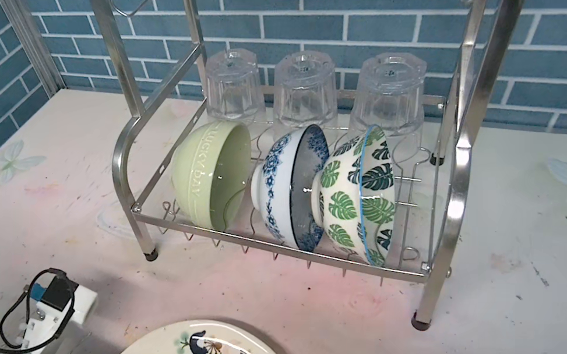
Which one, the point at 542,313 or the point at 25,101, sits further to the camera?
the point at 25,101

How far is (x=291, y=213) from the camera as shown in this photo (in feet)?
1.160

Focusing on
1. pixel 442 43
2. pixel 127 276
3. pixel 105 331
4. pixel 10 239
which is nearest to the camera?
pixel 105 331

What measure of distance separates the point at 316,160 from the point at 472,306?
0.203 metres

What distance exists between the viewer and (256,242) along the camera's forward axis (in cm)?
38.1

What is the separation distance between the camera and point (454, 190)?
0.335m

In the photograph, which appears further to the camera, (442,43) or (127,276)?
(442,43)

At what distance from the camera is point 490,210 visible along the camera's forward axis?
510 mm

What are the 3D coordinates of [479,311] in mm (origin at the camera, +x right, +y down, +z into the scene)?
(185, 126, 420)

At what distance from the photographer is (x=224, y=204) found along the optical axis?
0.456m

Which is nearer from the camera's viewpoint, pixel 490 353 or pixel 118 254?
pixel 490 353

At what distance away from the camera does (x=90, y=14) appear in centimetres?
71.2

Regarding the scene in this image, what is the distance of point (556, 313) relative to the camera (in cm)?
41.8

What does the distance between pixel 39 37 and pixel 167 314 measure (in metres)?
0.666

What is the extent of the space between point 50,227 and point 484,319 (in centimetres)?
54.2

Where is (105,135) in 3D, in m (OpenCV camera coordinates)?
(-0.321, -0.069, 0.668)

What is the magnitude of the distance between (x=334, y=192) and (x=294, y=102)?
0.164 meters

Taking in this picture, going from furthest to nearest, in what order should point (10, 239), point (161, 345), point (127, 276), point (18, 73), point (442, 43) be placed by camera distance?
point (18, 73) > point (442, 43) > point (10, 239) > point (127, 276) > point (161, 345)

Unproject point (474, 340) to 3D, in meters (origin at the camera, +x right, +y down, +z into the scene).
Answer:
(0.174, 0.146, 0.399)

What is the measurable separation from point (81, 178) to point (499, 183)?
0.582 m

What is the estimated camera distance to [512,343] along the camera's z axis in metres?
0.397

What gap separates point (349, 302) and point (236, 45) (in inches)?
17.38

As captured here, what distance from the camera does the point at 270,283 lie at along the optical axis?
44.4cm
